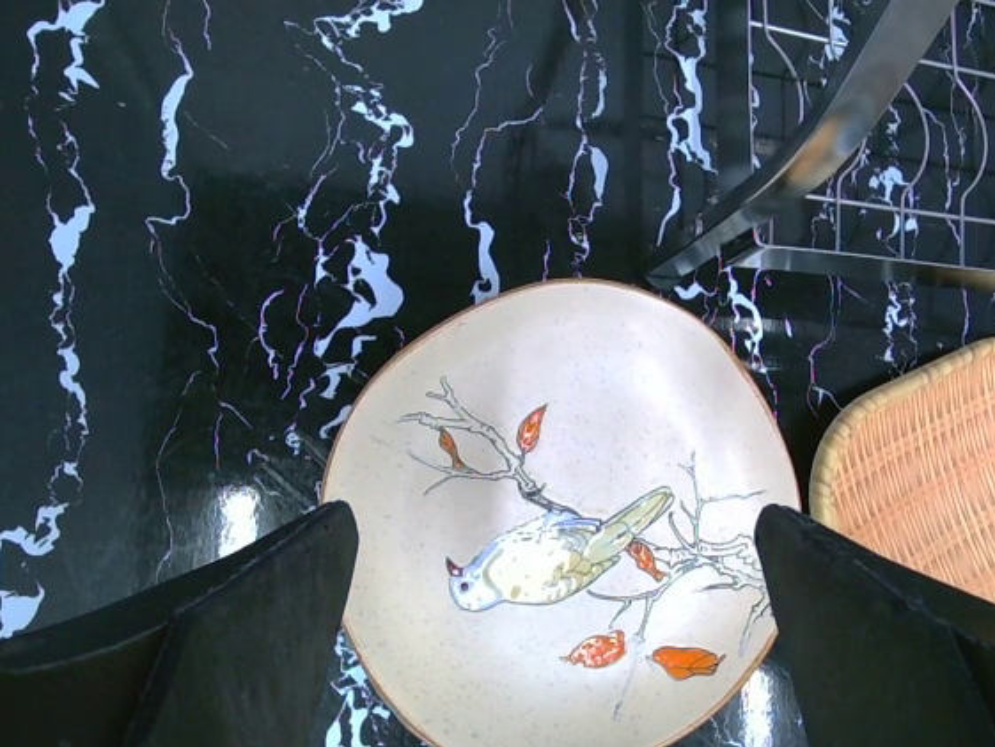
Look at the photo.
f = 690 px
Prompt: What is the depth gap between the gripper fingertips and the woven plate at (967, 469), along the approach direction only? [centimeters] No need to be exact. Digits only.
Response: 16

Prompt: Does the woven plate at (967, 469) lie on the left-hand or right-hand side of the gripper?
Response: right

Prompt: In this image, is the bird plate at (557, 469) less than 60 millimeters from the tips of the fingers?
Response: no

